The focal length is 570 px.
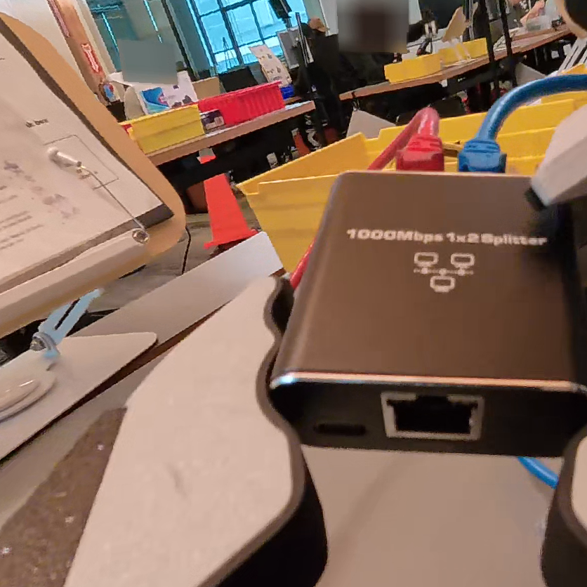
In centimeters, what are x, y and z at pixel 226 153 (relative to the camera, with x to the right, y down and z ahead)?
(-21.3, -52.1, 231.6)

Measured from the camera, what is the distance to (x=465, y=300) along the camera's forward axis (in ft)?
0.31

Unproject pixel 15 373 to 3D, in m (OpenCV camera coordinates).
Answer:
(-0.241, 0.077, 0.596)

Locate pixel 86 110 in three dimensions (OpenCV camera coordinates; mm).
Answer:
(-162, -152, 552)

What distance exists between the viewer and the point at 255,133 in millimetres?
2402

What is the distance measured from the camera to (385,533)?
0.815ft

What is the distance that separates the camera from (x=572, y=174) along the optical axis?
9.5cm

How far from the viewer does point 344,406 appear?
0.09 metres

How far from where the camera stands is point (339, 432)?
9.6 cm

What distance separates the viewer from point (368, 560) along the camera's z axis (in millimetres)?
239

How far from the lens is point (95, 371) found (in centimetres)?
54.1

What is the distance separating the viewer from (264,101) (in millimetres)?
2440
